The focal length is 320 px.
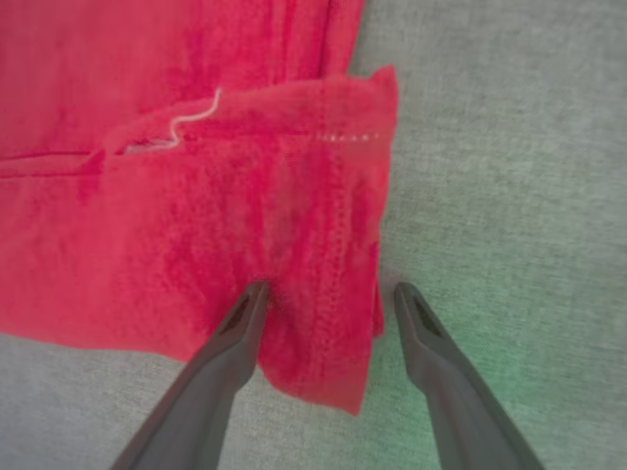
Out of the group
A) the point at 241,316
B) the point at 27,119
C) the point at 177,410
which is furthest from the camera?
the point at 27,119

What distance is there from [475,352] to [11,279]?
16.8cm

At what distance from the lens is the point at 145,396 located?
4.77 inches

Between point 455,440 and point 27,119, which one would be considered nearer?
point 455,440

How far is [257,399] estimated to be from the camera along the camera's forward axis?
4.39 inches

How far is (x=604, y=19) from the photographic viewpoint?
88 mm

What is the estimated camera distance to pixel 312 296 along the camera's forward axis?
96mm

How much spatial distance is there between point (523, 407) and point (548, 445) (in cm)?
1.5

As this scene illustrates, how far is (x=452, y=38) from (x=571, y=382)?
0.11m

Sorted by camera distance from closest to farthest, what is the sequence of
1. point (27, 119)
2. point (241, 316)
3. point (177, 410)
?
point (177, 410) → point (241, 316) → point (27, 119)

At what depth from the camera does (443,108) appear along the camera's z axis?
95mm

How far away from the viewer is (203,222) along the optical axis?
10.5 centimetres

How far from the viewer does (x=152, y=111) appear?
109 mm

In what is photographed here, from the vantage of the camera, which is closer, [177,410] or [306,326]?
[177,410]

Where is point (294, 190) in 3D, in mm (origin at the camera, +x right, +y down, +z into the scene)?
(-6, -13, 96)

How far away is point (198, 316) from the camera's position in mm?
106

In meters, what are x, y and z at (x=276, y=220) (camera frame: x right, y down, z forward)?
(-0.011, -0.004, 0.099)

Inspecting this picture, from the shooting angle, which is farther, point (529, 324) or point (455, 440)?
point (529, 324)

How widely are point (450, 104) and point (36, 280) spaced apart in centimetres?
15.6

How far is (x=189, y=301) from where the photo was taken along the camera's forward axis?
0.11 metres

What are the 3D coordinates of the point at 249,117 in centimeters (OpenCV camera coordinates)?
(-1.9, -3.5, 9.5)

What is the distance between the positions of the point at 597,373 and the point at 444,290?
0.05m
